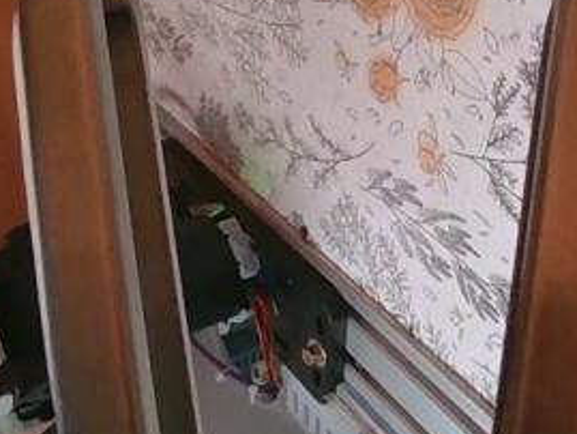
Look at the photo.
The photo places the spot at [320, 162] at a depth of 401 mm.
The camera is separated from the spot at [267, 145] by 444 mm.
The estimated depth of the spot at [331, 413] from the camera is 458 mm.
